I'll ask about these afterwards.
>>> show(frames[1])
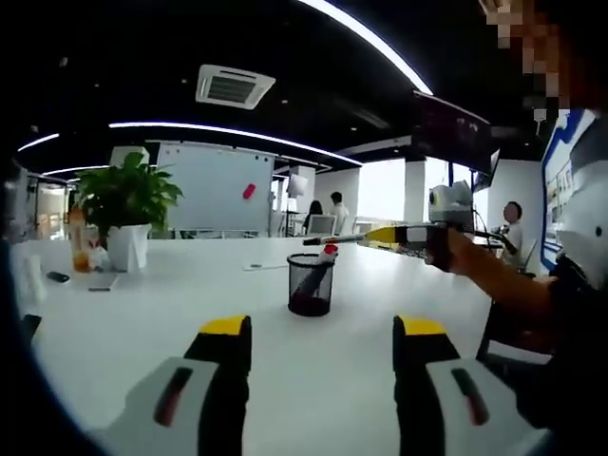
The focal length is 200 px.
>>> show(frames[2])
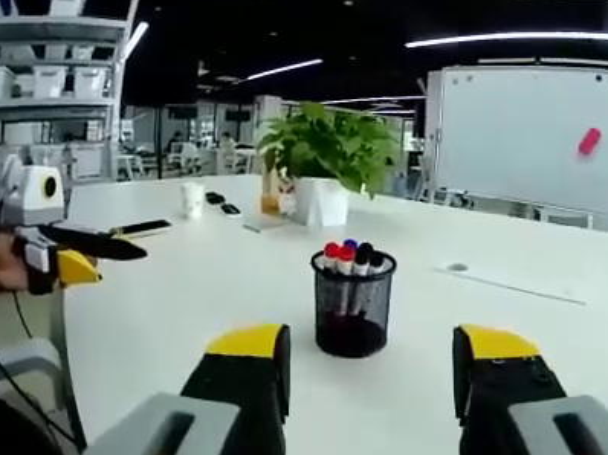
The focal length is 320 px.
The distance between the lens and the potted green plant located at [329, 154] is 745 mm.
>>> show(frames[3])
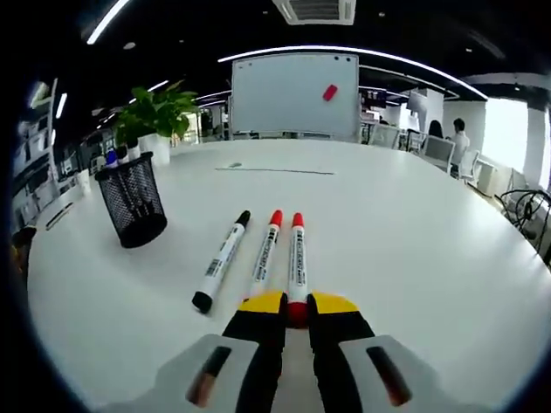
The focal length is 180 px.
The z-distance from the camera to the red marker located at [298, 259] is 144 mm.
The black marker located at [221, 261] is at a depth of 143 mm.
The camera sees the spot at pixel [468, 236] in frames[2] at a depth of 761 mm.
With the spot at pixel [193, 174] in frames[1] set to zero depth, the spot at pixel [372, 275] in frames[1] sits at -537 mm.
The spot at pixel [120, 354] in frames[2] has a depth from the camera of 293 mm.
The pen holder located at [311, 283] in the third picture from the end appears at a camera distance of 331 mm.
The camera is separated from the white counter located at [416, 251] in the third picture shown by 148 mm.
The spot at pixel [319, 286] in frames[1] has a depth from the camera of 335 mm.
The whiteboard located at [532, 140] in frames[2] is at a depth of 1030 mm.
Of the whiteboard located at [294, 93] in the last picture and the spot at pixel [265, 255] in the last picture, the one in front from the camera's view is the spot at pixel [265, 255] in the last picture.
